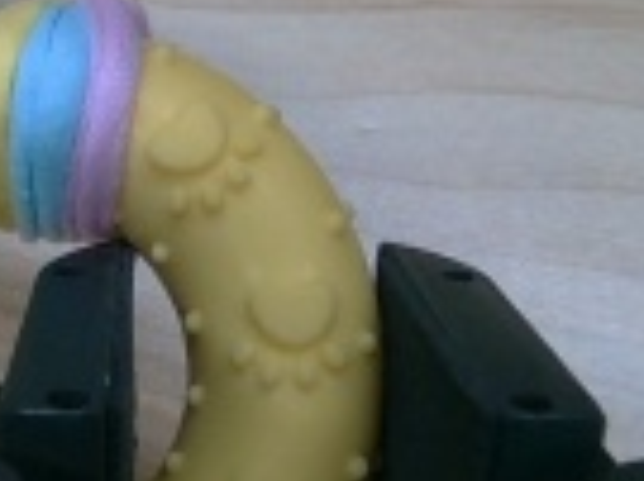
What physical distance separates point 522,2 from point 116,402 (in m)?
0.13

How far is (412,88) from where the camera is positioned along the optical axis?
0.17 m

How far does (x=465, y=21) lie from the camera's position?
180 mm

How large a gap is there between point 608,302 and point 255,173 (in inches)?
3.41

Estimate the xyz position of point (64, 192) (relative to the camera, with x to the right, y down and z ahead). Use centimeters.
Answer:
(-2.4, -0.4, 9.5)

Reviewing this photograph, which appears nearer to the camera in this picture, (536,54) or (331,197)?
(331,197)

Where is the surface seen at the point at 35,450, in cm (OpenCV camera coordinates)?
(-2.0, 1.5, 7.1)

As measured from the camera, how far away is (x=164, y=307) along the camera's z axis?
0.515 feet

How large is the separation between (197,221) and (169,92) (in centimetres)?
1.2

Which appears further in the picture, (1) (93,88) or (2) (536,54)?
(2) (536,54)

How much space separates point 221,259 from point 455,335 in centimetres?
2.2

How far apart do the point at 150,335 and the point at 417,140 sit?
53 millimetres

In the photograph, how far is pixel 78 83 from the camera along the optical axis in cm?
9.2

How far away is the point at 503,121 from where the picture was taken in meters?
0.17

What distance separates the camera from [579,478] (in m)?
0.08

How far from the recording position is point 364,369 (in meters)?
0.10

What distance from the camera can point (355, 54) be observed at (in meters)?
0.17

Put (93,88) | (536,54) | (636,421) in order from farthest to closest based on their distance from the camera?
1. (536,54)
2. (636,421)
3. (93,88)

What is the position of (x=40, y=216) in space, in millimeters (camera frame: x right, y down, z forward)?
(-26, -2, 95)

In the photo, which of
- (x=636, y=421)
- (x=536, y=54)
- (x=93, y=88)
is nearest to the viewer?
(x=93, y=88)

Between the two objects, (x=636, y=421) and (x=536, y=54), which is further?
(x=536, y=54)

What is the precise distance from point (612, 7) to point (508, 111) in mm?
27

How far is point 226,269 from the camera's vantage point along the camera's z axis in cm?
9.4
